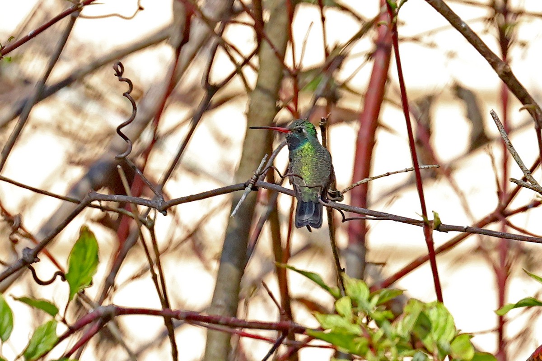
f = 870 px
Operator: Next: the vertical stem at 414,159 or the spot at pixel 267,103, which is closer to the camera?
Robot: vertical stem at 414,159
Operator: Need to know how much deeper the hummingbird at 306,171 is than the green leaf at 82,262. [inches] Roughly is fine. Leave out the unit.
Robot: 6
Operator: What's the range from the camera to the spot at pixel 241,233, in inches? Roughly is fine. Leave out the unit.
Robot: 28
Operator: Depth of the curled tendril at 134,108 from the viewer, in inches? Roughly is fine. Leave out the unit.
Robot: 22
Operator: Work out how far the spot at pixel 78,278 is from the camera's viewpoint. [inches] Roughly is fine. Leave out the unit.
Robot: 19
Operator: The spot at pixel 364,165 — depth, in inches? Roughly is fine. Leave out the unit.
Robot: 31
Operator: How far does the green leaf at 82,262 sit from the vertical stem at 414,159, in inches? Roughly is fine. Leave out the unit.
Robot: 8
